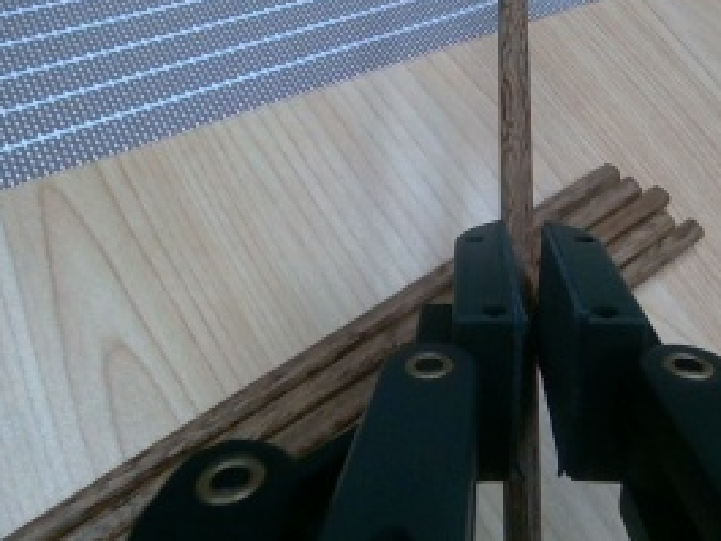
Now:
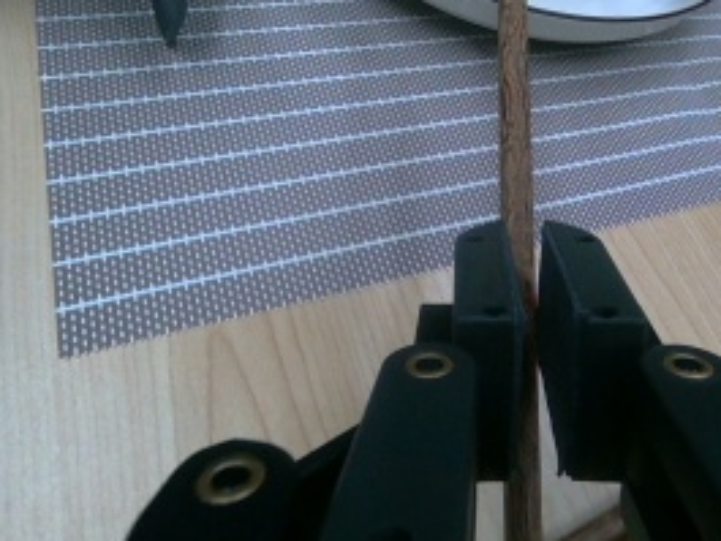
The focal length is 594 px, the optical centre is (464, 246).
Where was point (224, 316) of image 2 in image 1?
[52, 170]
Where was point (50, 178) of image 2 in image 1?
out of view
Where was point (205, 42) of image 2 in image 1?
out of view
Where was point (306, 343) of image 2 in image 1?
[136, 182]
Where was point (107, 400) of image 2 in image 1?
out of view
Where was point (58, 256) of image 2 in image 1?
out of view
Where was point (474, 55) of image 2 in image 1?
out of view
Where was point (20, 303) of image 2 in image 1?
out of view
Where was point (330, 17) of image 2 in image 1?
out of view
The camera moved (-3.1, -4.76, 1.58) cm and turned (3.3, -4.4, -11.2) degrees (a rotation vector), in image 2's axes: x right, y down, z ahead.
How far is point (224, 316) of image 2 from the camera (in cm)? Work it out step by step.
Same point in image 1: (52, 170)
Lens distortion: small
Corrected for the turn = (52, 170) rotated by (-3.3, 4.4, 11.2) degrees = (137, 137)
Disparity in y = 137 - 316 = -179 px
Pixels from centre = 137 - 246 = -109 px
Depth = (focal length * move down - pixels from centre * move ahead) / disparity = (594 * (-4.76) - (-109) * 1.58) / (-179) = (-2827.44 - (-172.22)) / (-179) = -2655.22 / (-179) = 14.8 cm
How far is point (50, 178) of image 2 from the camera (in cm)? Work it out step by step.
Same point in image 1: out of view, so can't triangulate
Depth ≈ 15.5 cm
